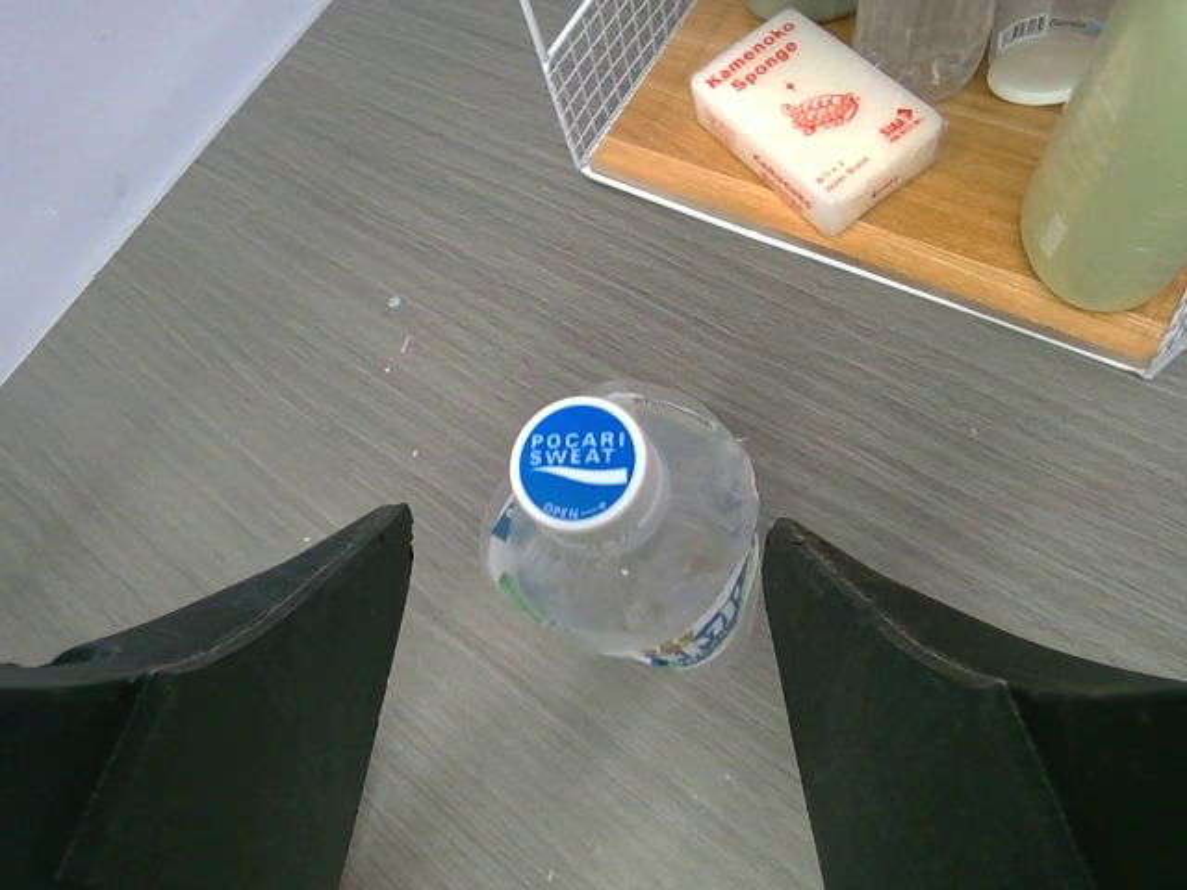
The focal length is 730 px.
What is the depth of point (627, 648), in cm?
18.2
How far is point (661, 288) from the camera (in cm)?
38.3
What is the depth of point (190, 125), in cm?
52.3
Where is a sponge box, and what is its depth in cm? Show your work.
Pixel: (815, 115)
Endpoints: (759, 177), (865, 61)
Span in pixels = sqrt((865 - 759)^2 + (177 - 61)^2) = 157 px
Physical span ≈ 7.3 cm
Distance from the camera = focal length * physical span / span in pixels = 730 * 7.3 / 157 = 33.9 cm
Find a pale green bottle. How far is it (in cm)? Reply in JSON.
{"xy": [1113, 167], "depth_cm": 25.3}
